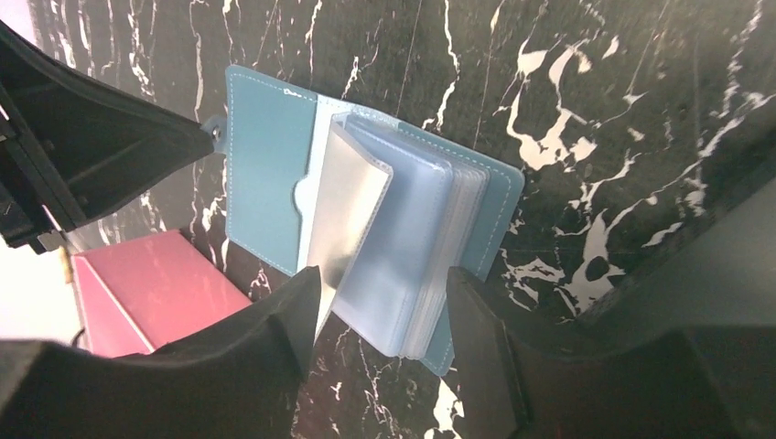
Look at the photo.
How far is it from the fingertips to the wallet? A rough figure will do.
3 centimeters from the fingertips.
